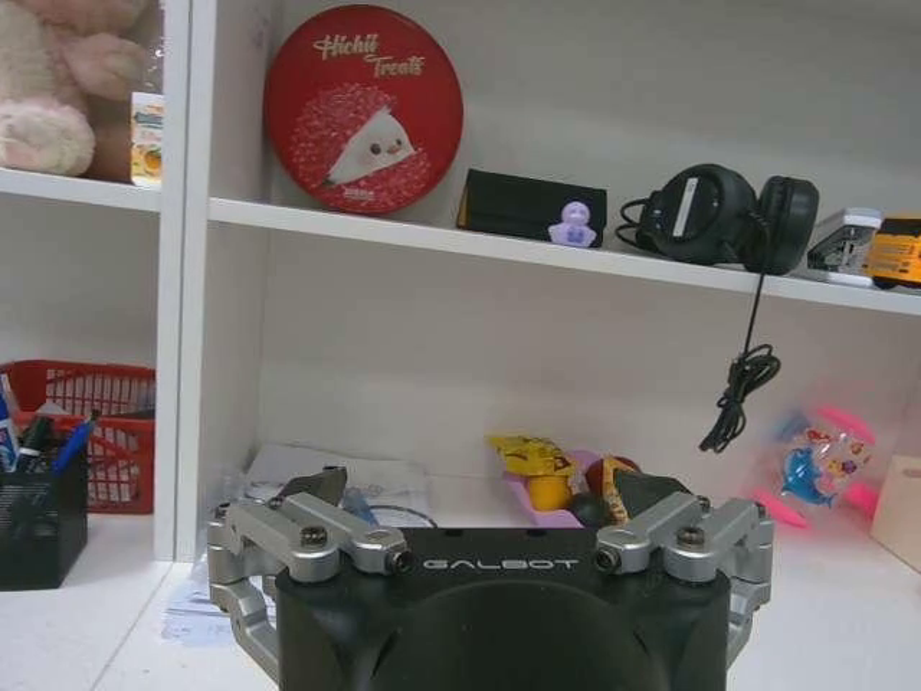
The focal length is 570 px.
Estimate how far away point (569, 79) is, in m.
0.701
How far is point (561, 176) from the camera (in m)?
0.729
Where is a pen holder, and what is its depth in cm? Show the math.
Location: (42, 491)
Edge pixels: (43, 454), (43, 588)
Size in the image = 588 − 454 = 134 px
Physical size ≈ 11.5 cm
Distance from the camera = focal length × physical size ÷ size in the image = 570 × 11.5 ÷ 134 = 48.9 cm
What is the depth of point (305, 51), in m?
0.597
